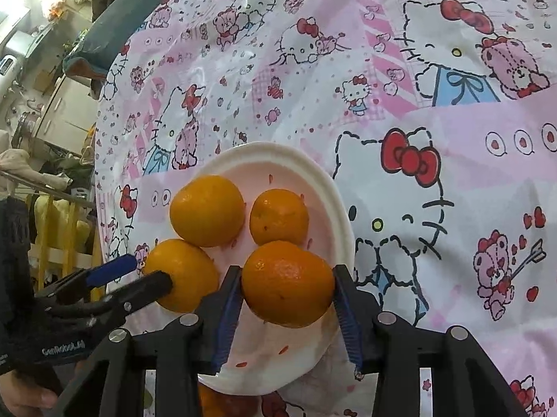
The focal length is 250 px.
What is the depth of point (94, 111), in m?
1.769
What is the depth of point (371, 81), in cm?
16.7
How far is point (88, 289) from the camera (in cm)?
16.4
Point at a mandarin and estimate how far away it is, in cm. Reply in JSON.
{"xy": [287, 284], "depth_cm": 9.3}
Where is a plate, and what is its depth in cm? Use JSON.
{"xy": [269, 355], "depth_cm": 15.4}
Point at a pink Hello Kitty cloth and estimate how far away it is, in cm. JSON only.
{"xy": [451, 79], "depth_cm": 13.0}
